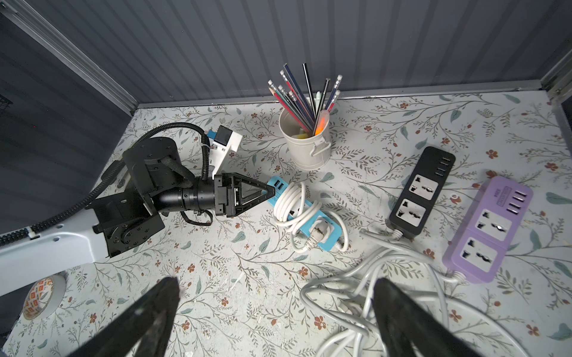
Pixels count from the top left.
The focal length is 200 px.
Prompt: Using pixel coordinates with the origin at the top-left corner, does the black power strip near (426, 182) have a larger x value than the blue power strip near (278, 184)?
1. no
2. yes
Response: 2.

Prompt: Which appears later when sweeping across the photo from left to right, the purple power strip near (481, 241) or the blue power strip near (278, 184)?
1. the blue power strip
2. the purple power strip
Response: 2.

Prompt: Sideways bump of the black power strip near (426, 182) with the gripper: leading edge is right or left, camera view?
1. right
2. left
Response: 1.

